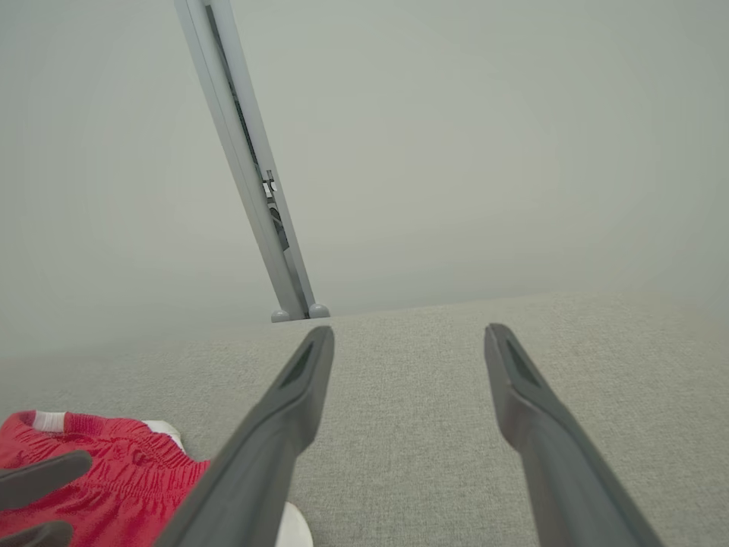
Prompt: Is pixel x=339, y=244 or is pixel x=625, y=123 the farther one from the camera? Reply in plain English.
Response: Ranking pixel x=339, y=244 and pixel x=625, y=123 by depth, the farther comes out as pixel x=339, y=244.

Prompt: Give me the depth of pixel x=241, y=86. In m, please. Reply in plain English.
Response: Looking through the camera, pixel x=241, y=86 is about 0.589 meters away.

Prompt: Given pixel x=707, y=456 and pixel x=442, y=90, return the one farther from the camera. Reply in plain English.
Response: Between pixel x=707, y=456 and pixel x=442, y=90, the object deeper in the scene is pixel x=442, y=90.

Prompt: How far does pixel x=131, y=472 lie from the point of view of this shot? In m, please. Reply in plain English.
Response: Along the camera's viewing axis, pixel x=131, y=472 is 0.214 meters out.

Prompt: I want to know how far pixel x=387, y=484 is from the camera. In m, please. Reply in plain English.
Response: The camera is separated from pixel x=387, y=484 by 0.217 meters.

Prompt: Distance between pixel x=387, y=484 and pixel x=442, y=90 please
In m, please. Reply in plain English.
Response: Pixel x=387, y=484 and pixel x=442, y=90 are 0.521 meters apart.

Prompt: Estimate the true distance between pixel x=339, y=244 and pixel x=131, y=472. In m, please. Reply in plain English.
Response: Measured in 3D, the distance from pixel x=339, y=244 to pixel x=131, y=472 is 0.502 meters.

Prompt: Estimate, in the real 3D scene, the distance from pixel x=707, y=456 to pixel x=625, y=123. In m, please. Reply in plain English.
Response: Pixel x=707, y=456 and pixel x=625, y=123 sit about 0.500 meters from each other.

